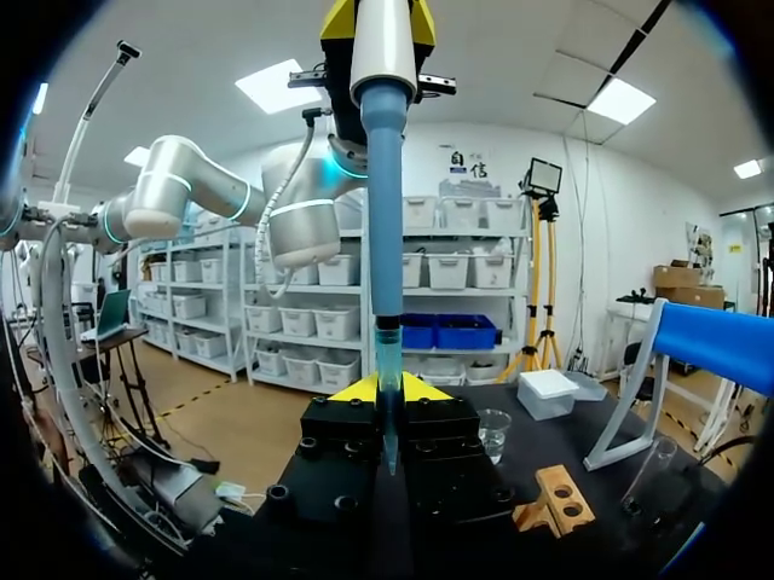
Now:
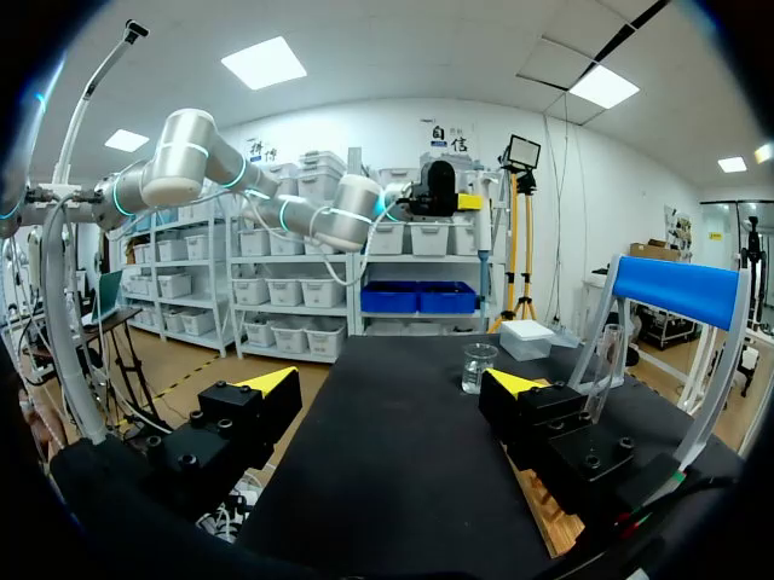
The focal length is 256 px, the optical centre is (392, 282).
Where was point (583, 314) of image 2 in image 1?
[606, 344]
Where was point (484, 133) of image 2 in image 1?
[504, 157]
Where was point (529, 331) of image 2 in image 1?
[550, 387]
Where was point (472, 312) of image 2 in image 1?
[492, 347]
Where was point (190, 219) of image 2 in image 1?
[206, 242]
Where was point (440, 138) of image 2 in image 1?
[459, 164]
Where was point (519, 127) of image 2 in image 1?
[539, 150]
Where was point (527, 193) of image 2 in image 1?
[549, 220]
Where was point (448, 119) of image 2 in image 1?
[467, 143]
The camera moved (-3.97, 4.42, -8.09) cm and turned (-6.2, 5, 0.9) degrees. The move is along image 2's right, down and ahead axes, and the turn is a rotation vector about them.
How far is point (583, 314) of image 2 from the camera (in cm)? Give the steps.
Match in image 1: (606, 344)
Lens distortion: too large to triangulate
Depth ≈ 225.3 cm
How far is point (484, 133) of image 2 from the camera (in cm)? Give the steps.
Match in image 1: (504, 157)
Lens distortion: too large to triangulate
Depth ≈ 215.7 cm
